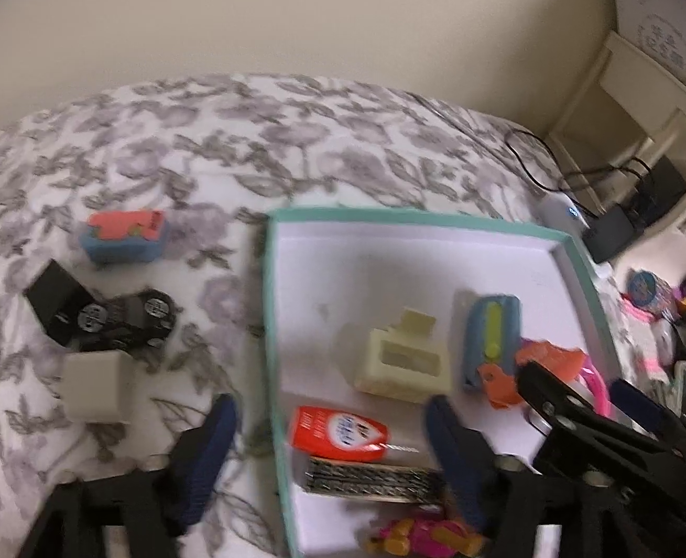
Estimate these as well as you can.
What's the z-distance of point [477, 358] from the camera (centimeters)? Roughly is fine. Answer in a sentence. The distance between the lens and point [477, 358] is 19 cm.
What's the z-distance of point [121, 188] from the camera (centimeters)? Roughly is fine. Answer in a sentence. The distance between the lens and point [121, 188] is 23 cm.
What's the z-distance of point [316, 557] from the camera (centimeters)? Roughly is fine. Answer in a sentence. The distance between the lens and point [316, 557] is 13 cm.
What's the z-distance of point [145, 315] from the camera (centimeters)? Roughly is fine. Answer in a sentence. The distance between the lens and point [145, 315] is 17 cm.
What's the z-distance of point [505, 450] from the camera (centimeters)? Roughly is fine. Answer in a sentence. The distance between the lens and point [505, 450] is 18 cm.
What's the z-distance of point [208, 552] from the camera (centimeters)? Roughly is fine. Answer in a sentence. The distance between the lens and point [208, 552] is 12 cm.
